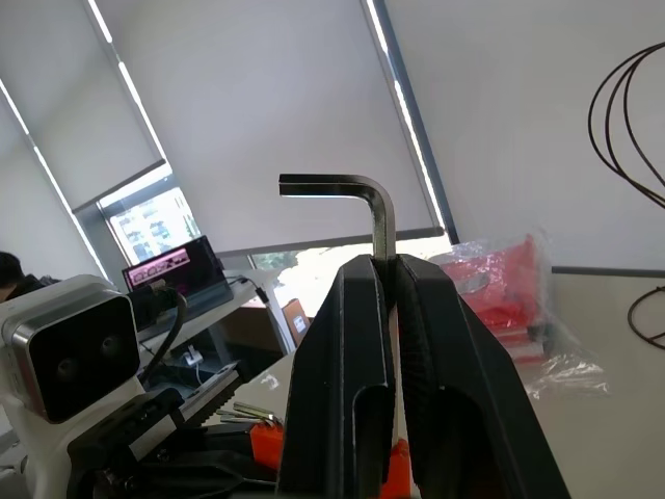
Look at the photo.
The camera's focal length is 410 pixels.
Taking depth into account, what's the distance between pixel 390,58 and the loose hex key seen at 379,213?
[1] 0.454 m [2] 0.938 m [3] 0.106 m [4] 0.220 m
-> [2]
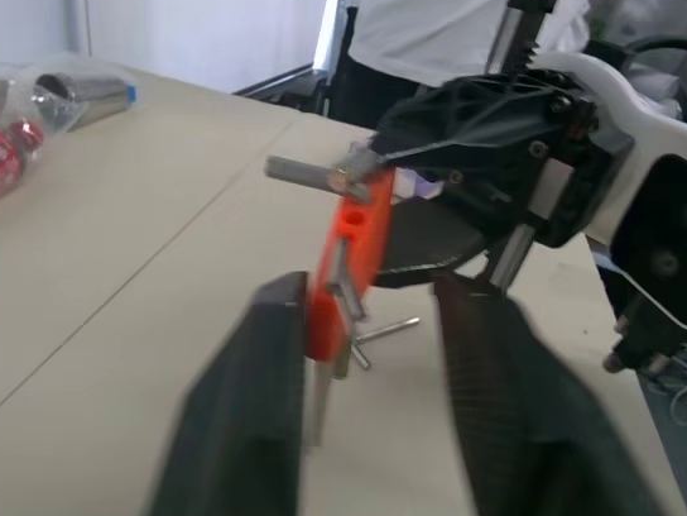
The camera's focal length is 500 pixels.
Taking depth into account, what's the distance between pixel 500,105 and the white shirt seen at 479,5?
[1] 0.265 m [2] 0.828 m [3] 1.464 m [4] 0.468 m
-> [2]
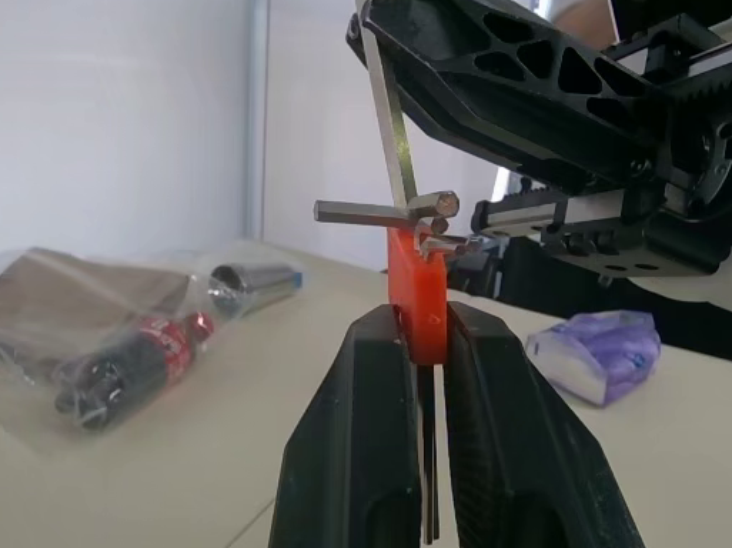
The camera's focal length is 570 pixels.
Taking depth into account, what's the distance between the holder seen at 418,294 and pixel 274,264?
[1] 0.947 m [2] 0.612 m
-> [2]
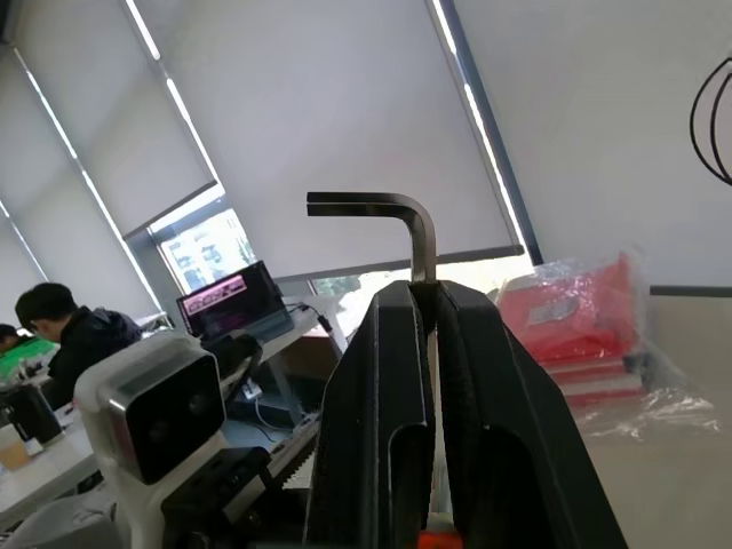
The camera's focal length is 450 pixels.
Taking depth into account, what's the distance between the loose hex key seen at 413,215 and pixel 259,466?
[1] 0.127 m [2] 0.596 m [3] 0.059 m [4] 0.276 m
-> [1]
